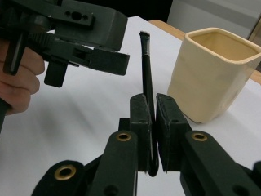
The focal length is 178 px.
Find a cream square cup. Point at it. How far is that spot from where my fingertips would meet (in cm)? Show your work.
Where the fingertips would meet: at (149, 108), depth ≈ 11.2 cm
Cream square cup: at (215, 74), depth ≈ 20.1 cm
Ahead = object depth − fingertip depth = 20.1 − 11.2 = 8.9 cm
Right of the fingertips ≈ 8.3 cm
Down from the fingertips ≈ -3.4 cm
Distance = √(ahead² + right² + down²) = √(8.9² + 8.3² + (-3.4)²) = 12.6 cm
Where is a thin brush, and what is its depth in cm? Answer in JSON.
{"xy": [146, 61], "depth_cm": 14.2}
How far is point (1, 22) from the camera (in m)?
0.109
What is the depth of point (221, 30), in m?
0.252
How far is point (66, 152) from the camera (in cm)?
20.8
